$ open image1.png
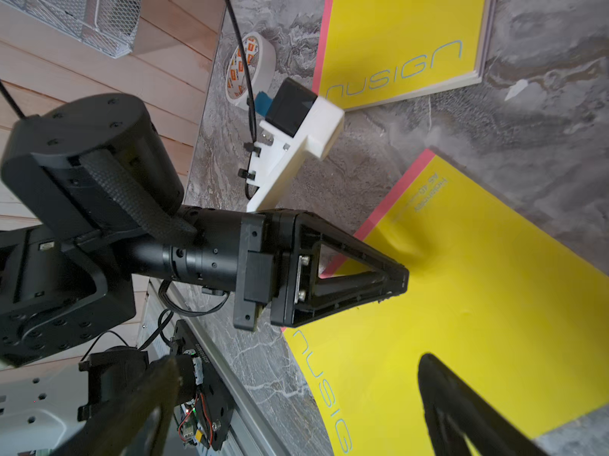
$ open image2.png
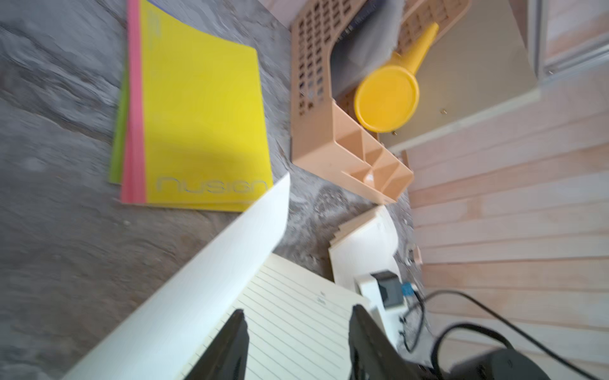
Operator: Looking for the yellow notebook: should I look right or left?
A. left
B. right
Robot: A
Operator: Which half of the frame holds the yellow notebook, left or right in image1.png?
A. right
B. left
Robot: A
